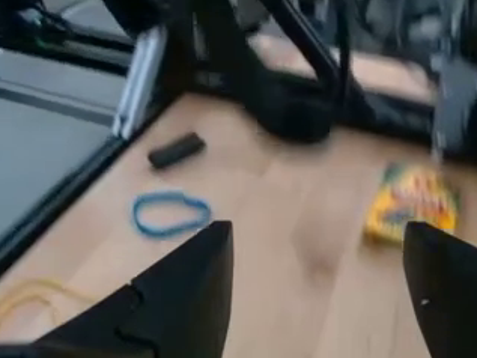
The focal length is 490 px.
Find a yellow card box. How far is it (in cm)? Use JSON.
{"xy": [417, 197], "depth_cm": 44.5}
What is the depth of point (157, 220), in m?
0.418
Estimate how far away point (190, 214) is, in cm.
42.7
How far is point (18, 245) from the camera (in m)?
0.384
